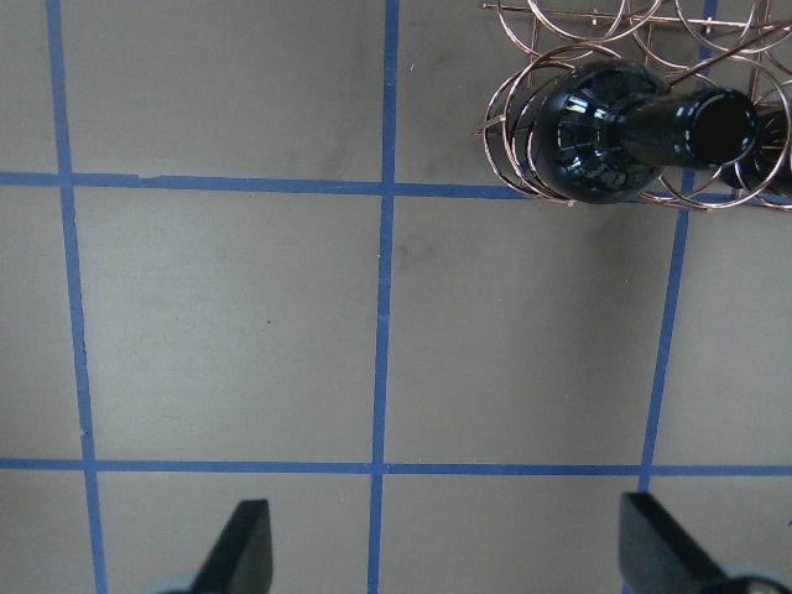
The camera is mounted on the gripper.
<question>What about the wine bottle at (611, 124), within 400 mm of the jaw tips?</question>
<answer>Yes</answer>
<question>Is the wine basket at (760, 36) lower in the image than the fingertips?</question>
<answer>No</answer>
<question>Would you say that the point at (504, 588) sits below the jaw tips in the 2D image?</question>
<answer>Yes</answer>
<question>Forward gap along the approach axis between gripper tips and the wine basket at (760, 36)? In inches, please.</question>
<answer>6.5 in</answer>
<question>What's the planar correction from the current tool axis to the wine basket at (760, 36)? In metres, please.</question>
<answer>0.184 m to the right and 0.186 m up</answer>
